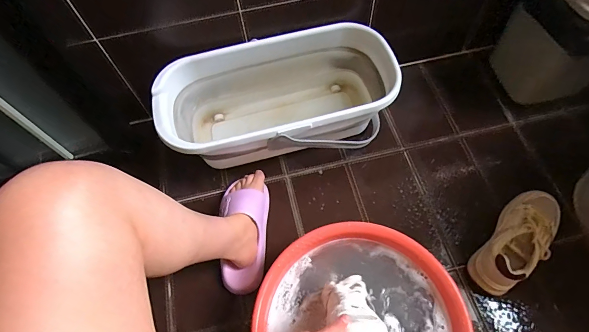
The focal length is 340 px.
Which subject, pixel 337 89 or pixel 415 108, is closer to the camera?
pixel 337 89

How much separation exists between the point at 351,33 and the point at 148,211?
0.60 metres

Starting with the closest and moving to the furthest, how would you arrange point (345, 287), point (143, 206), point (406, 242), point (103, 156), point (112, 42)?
point (143, 206) → point (345, 287) → point (406, 242) → point (112, 42) → point (103, 156)

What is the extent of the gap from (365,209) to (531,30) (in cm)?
61.4

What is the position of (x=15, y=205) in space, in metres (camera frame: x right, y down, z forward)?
(-0.248, 0.035, 0.300)

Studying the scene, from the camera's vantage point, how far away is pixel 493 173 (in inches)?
36.54

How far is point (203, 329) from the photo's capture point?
0.71 m

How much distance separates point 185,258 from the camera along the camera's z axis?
1.654 feet

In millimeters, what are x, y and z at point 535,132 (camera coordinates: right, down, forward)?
(621, -86, 872)

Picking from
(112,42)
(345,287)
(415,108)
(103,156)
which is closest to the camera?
(345,287)

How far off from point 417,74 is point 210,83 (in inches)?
23.90

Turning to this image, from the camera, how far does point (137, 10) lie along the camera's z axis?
71.7cm

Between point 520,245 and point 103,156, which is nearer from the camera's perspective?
point 520,245

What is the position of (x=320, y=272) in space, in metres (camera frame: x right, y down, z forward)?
(0.050, 0.207, 0.654)

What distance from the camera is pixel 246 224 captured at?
0.69 m

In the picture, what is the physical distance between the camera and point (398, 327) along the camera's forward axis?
0.60 meters

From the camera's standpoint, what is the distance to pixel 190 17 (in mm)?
784

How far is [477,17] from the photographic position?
90.4 centimetres

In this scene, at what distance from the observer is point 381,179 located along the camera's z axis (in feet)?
2.70

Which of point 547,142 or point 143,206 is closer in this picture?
point 143,206

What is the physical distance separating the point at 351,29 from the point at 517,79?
485 mm

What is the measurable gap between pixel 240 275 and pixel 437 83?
0.77 meters

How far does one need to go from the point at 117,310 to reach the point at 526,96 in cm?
101.8
